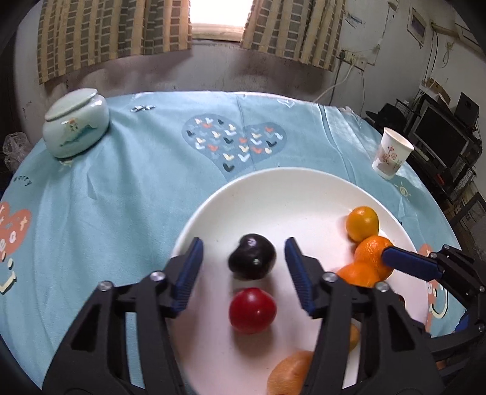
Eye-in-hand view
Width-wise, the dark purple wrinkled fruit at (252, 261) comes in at 2.9cm.
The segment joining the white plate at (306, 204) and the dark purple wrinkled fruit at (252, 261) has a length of 10.1cm.
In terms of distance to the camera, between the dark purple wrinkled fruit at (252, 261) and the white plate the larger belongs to the white plate.
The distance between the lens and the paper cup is 23.9cm.
